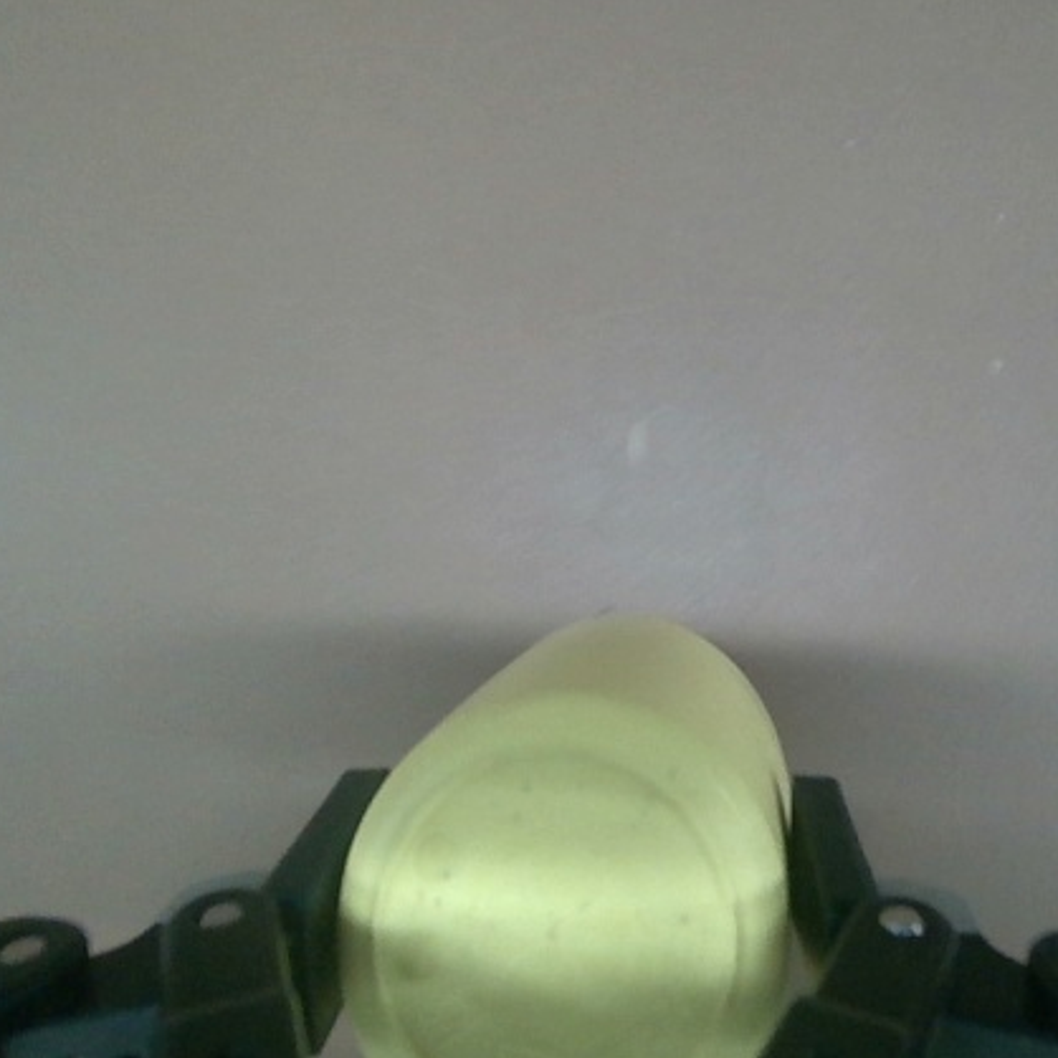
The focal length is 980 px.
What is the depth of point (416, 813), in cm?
12.6
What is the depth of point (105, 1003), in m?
0.105
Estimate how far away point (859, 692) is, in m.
0.243
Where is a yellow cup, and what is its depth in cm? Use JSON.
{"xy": [563, 889], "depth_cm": 12.2}
